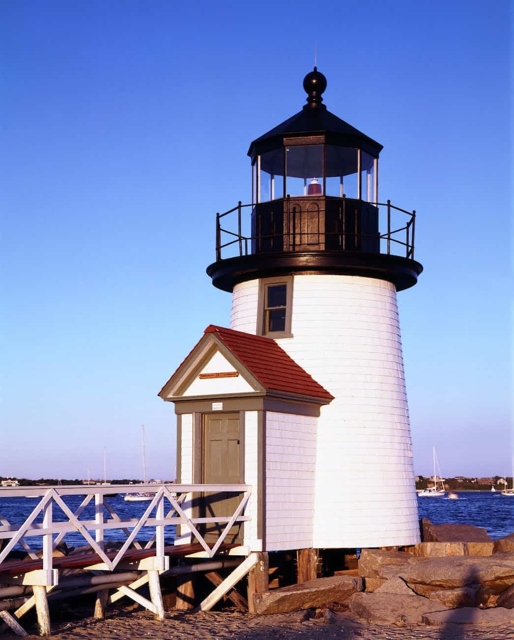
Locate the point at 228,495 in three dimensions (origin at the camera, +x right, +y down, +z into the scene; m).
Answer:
(-0.51, 3.12, 16.59)

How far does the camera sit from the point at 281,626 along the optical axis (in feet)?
45.9

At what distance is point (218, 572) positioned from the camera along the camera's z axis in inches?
689

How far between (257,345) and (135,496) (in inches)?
140

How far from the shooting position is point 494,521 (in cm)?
6334

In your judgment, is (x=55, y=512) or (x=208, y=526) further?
(x=55, y=512)

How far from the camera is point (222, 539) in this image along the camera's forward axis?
1536cm

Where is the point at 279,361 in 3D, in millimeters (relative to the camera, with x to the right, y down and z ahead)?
(415, 763, 17125)

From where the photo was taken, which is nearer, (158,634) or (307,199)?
(158,634)

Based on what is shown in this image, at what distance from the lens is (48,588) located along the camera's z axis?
12297 mm

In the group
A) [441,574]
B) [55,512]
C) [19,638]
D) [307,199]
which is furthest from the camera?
[55,512]

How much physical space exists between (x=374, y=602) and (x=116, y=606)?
540 cm

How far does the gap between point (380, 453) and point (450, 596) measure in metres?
3.57

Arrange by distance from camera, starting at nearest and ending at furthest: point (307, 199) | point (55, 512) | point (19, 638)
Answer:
point (19, 638) < point (307, 199) < point (55, 512)

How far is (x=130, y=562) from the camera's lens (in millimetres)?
14227

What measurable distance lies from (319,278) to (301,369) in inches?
69.7

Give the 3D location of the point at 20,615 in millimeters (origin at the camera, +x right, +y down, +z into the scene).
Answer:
(-3340, 4170, 13172)

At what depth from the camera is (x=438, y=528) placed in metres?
19.7

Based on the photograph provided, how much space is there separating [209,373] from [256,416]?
1.34m

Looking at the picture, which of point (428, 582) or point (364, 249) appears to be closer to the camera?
point (428, 582)

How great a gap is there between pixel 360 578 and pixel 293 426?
283 centimetres

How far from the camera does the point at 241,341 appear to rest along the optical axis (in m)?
16.8

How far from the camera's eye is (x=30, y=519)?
11.9 m
